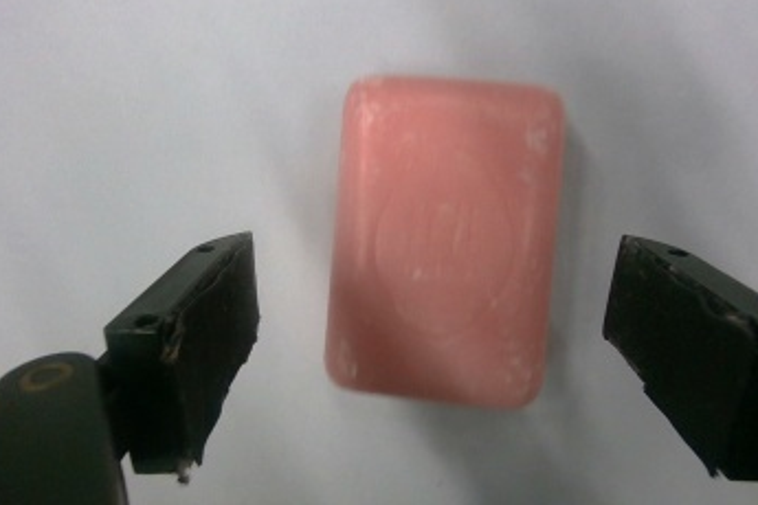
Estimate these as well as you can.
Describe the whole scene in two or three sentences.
A pink, rounded rectangular bar that looks like soap lies on a plain, pale surface. Two dark gripper fingers are open on either side of it, with a gap between each finger and the bar.
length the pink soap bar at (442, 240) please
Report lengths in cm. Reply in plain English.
7.6 cm, roughly.
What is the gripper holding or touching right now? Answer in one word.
Nothing
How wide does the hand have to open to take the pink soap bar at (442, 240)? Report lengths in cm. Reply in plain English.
Maybe 5.1 cm.
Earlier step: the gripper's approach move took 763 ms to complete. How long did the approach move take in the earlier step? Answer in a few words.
763 ms
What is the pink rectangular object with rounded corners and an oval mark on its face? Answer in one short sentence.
It looks like a bar of soap.
